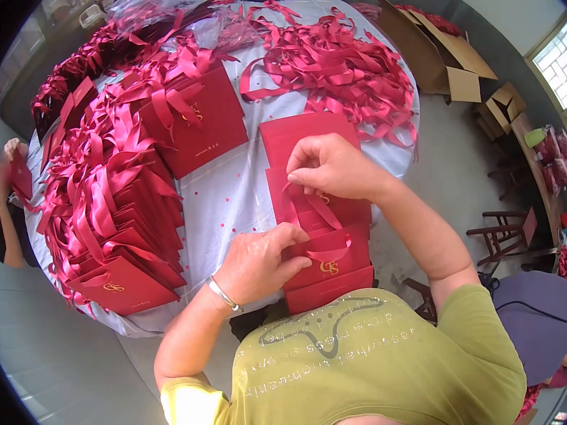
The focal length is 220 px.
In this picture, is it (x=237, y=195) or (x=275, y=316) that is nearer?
(x=237, y=195)

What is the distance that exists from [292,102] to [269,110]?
0.051 meters

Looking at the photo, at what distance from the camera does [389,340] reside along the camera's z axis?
181 mm

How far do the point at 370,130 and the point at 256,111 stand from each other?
8.56 inches

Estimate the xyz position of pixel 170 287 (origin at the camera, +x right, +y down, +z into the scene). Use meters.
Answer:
(-0.165, 0.106, 0.271)

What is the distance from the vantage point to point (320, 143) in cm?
24.1

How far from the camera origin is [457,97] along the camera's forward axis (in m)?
0.719

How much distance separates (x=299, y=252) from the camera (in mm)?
273

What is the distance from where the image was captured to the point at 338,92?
0.369 m

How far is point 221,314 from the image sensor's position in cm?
22.2

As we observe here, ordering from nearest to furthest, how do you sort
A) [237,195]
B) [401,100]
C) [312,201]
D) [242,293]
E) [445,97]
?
[242,293], [312,201], [237,195], [401,100], [445,97]

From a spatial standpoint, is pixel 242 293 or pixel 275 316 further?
pixel 275 316

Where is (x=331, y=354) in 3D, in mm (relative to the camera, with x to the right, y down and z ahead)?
(50, 159, 201)

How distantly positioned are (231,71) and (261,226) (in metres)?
0.358

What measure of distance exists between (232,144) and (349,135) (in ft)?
0.623

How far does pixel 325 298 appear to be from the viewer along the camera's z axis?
0.301 m

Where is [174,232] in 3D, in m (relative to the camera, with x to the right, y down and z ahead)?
(-0.162, 0.029, 0.294)

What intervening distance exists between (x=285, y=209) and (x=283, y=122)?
162 millimetres

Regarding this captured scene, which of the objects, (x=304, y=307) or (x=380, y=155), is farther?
(x=380, y=155)

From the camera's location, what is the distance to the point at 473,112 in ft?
4.639

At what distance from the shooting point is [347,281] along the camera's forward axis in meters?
0.304

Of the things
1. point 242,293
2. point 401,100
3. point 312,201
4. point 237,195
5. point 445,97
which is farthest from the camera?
point 445,97

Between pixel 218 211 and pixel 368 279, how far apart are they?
25.5 centimetres
